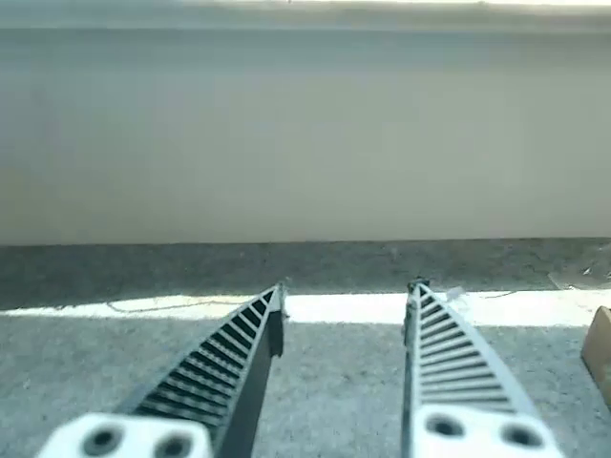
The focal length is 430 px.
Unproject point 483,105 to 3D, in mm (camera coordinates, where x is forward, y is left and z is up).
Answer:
(473, -195, 135)

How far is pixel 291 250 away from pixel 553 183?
32.3 cm

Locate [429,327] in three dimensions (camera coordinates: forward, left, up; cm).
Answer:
(10.0, -2.8, -2.3)

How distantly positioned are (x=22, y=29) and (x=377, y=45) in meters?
0.350

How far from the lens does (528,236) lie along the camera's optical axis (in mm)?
543

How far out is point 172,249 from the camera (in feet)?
1.682

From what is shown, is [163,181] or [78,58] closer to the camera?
[78,58]

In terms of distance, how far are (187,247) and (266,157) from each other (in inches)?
5.72

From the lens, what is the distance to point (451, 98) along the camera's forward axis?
46.9 cm

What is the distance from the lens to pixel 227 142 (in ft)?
1.568

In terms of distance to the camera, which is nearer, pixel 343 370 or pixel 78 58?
pixel 343 370

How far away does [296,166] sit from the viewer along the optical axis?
0.493 meters

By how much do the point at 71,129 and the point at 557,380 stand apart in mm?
516

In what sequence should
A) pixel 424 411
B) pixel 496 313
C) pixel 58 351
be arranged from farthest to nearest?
pixel 496 313 > pixel 58 351 > pixel 424 411

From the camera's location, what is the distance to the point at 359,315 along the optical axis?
0.403 m

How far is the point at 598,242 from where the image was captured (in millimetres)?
525

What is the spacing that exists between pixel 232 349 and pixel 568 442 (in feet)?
0.951

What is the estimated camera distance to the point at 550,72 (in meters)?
0.461

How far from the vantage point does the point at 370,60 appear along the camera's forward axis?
0.448 meters

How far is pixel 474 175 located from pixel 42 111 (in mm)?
481

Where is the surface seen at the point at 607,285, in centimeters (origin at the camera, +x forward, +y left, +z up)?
(44.7, -31.3, -6.0)

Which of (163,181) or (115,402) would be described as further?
(163,181)

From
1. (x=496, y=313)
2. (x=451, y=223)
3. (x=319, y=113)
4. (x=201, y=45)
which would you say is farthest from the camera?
(x=451, y=223)
